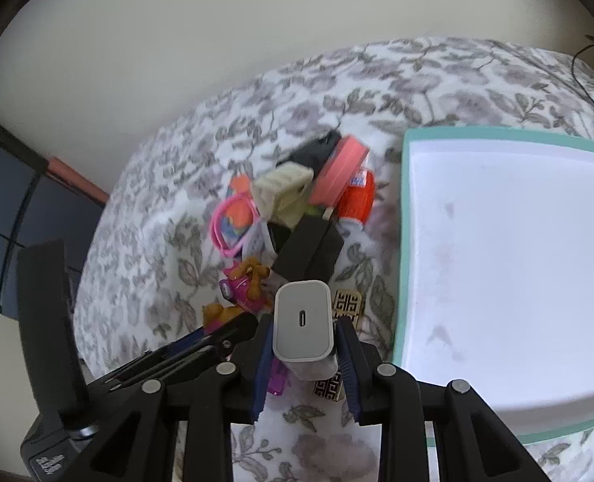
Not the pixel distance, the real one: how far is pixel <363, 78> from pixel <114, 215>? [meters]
0.665m
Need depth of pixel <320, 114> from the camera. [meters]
0.290m
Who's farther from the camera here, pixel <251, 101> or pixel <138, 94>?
pixel <138, 94>
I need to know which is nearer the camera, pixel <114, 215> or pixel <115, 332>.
pixel <115, 332>
